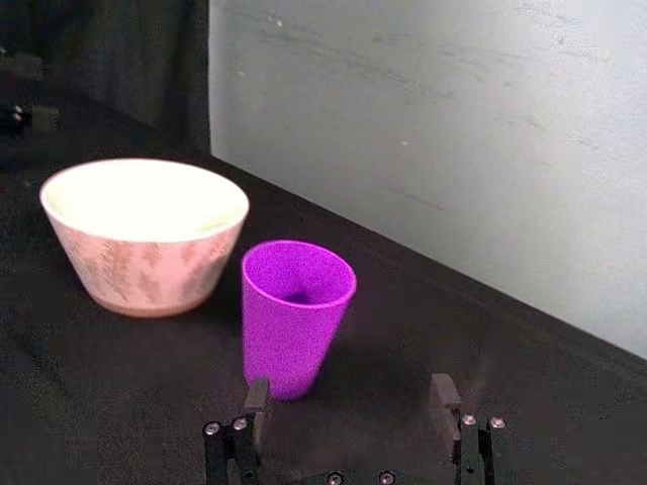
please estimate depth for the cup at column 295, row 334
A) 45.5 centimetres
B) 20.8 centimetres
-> B)
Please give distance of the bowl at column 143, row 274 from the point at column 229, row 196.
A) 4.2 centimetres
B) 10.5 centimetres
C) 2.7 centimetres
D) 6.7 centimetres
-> B)
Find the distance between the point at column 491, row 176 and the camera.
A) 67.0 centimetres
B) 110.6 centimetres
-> A)
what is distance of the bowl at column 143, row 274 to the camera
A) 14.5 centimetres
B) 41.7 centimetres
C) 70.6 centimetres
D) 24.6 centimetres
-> D)
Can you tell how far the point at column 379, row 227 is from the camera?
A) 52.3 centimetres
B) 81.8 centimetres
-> B)
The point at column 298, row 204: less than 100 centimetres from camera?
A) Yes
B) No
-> A)
